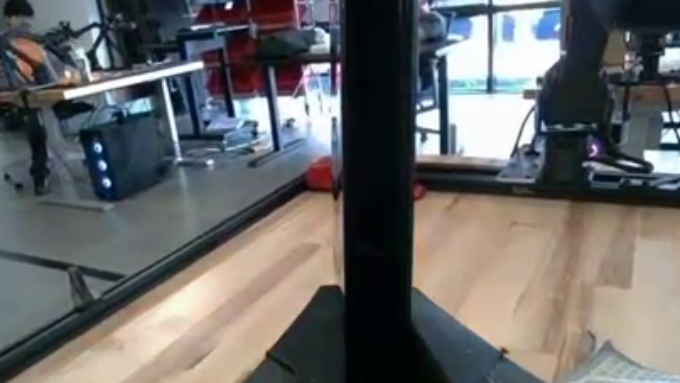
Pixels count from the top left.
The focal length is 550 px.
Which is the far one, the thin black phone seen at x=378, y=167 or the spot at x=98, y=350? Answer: spot at x=98, y=350
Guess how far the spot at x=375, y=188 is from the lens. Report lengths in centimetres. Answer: 8.0
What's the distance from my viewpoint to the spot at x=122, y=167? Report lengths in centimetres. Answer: 357.8
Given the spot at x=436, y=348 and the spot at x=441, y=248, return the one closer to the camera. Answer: spot at x=436, y=348
